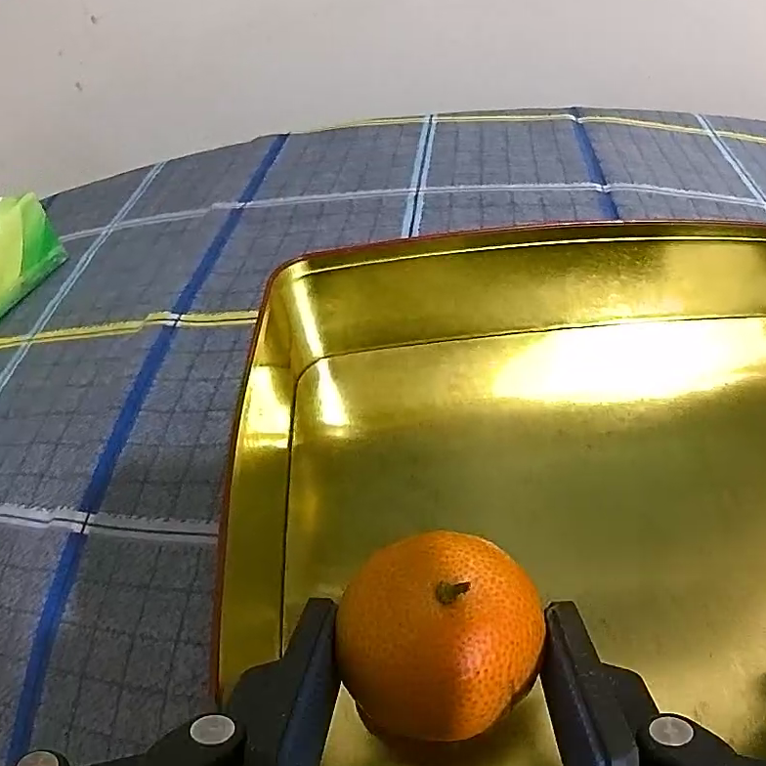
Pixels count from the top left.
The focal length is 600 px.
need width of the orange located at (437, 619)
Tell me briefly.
The orange located at (437, 619): about 1.5 in.
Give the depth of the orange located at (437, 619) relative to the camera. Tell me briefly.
It's 3.9 in away.
